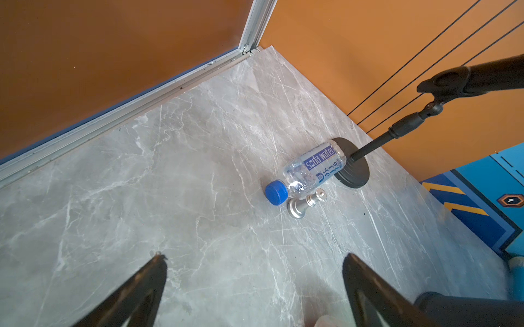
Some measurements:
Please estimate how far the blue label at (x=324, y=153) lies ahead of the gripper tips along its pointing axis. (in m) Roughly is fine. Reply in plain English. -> Looking down the gripper's axis, the fingertips are behind the blue label at (x=324, y=153) by 0.22 meters.
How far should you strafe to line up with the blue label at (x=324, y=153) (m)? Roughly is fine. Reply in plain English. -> For the fingers to line up with the blue label at (x=324, y=153), the hand should shift 0.12 meters right.
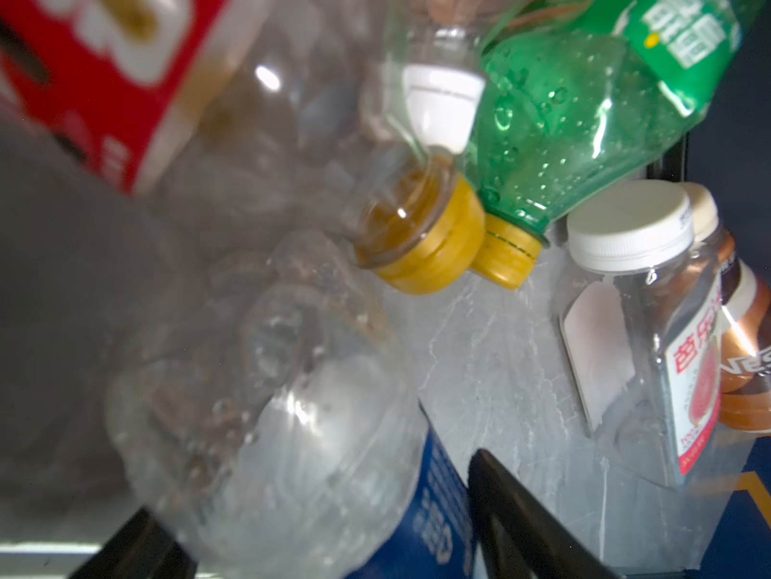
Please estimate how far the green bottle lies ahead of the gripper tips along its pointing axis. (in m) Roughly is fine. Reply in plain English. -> Looking down the gripper's axis, the fingertips are behind the green bottle by 0.04 meters.
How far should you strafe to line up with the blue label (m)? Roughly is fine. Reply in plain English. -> For the fingers to line up with the blue label, the hand should shift 0.02 meters right.
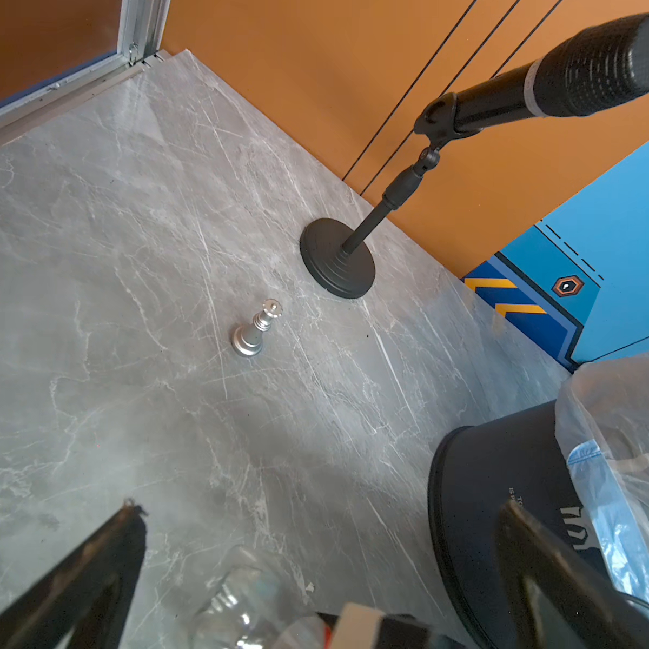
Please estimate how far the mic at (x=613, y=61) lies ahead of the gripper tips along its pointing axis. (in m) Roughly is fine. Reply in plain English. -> Looking down the gripper's axis, the fingertips are behind the mic at (x=613, y=61) by 0.17 meters.
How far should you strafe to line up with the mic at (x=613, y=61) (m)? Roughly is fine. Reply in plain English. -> For the fingers to line up with the mic at (x=613, y=61), the hand should shift 0.16 meters right.
